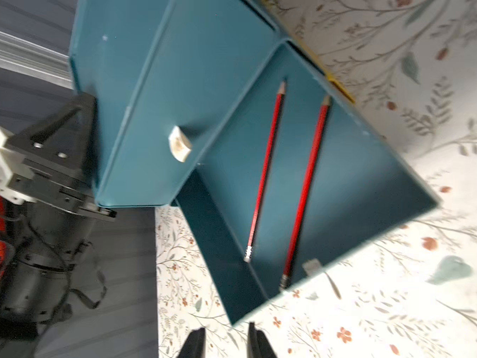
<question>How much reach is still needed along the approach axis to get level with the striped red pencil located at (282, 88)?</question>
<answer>7.7in</answer>
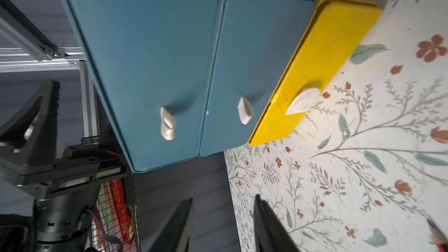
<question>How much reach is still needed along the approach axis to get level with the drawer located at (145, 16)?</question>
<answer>1.6in</answer>
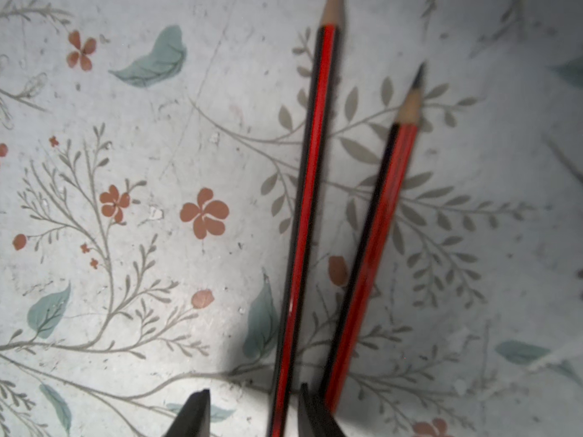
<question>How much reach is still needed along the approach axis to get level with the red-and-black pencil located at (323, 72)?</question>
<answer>1.2in</answer>
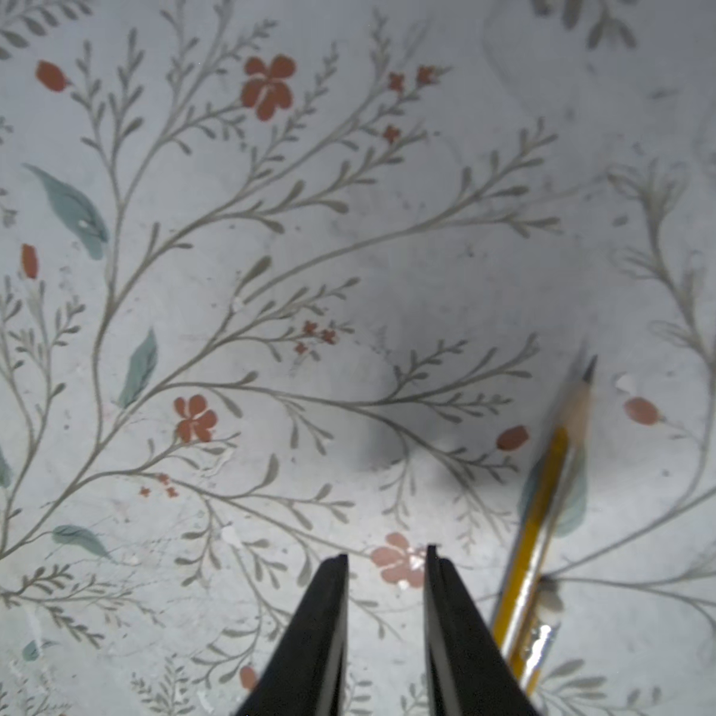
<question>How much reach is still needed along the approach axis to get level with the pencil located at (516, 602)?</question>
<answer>0.3in</answer>
